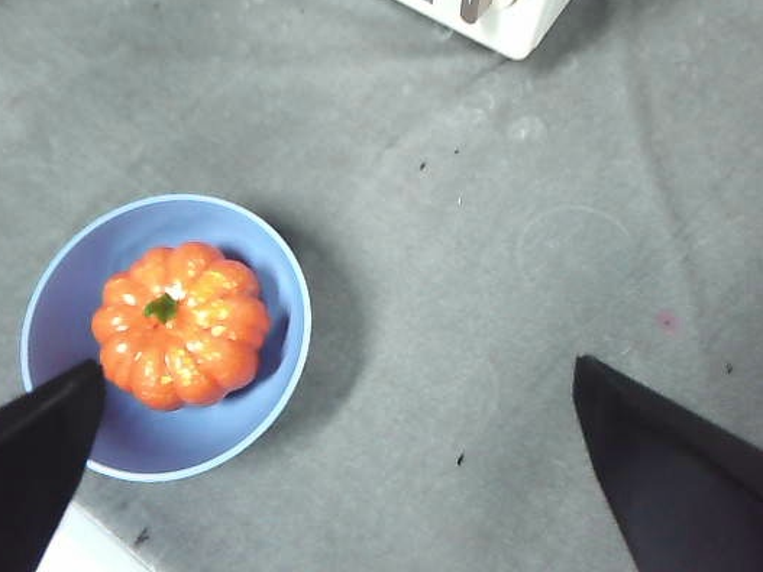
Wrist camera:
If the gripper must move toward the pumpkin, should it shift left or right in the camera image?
left

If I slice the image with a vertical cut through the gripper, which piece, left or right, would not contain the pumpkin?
right

